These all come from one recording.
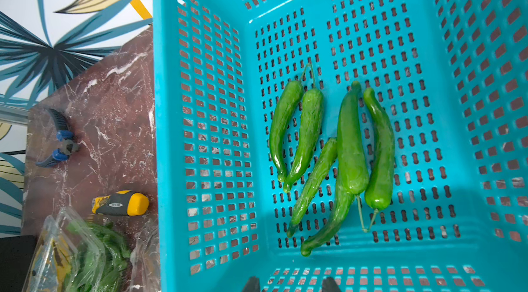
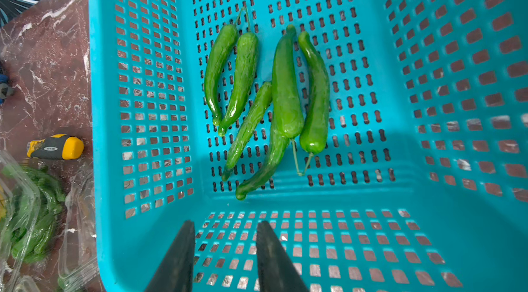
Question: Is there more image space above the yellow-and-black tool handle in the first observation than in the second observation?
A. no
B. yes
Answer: B

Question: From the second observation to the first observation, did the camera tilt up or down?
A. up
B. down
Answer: A

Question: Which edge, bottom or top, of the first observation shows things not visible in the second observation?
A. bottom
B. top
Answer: B

